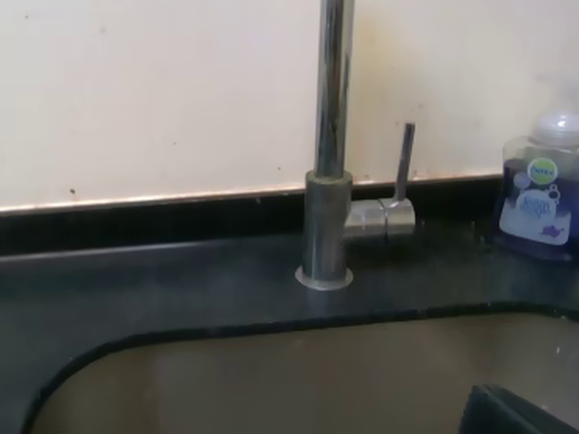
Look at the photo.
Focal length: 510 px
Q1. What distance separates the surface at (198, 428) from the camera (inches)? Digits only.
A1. 12.4

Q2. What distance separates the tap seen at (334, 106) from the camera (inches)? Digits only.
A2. 14.3

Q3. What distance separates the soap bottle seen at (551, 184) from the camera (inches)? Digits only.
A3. 16.5

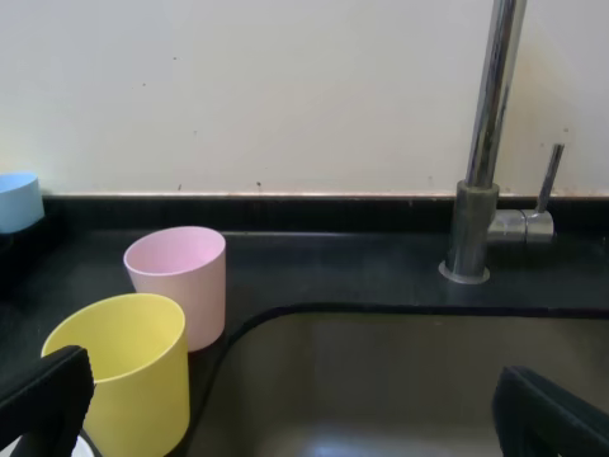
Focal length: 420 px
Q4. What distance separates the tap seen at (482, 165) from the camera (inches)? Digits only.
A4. 13.5

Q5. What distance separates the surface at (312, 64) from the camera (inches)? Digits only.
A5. 16.1

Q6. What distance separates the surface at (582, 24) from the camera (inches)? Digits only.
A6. 15.0

